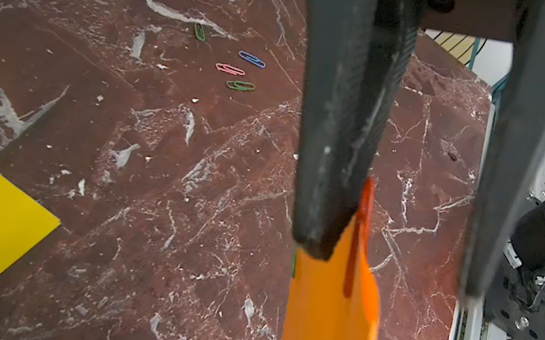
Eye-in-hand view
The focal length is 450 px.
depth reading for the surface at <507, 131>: 2.5 inches
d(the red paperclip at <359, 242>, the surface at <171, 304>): 9.6 inches
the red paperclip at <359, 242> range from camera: 3.4 inches
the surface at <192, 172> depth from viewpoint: 14.6 inches
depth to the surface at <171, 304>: 12.0 inches
